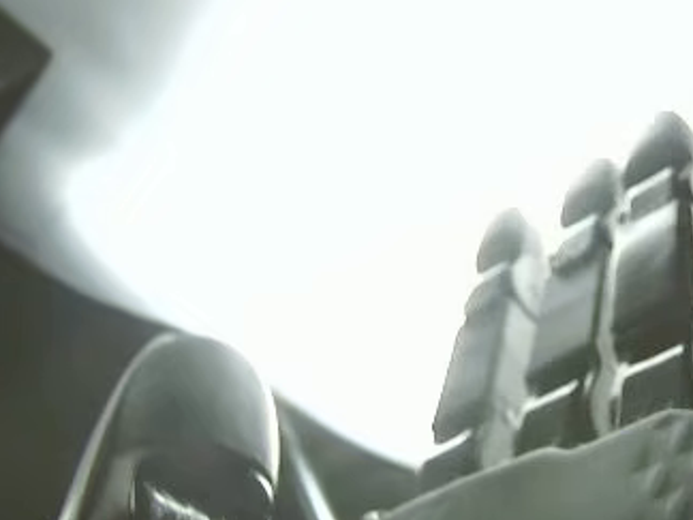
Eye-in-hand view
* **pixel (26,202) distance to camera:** 726 millimetres
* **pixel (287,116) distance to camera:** 548 millimetres
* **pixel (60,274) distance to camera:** 784 millimetres
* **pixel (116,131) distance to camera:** 622 millimetres
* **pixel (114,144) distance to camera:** 633 millimetres
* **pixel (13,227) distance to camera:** 764 millimetres
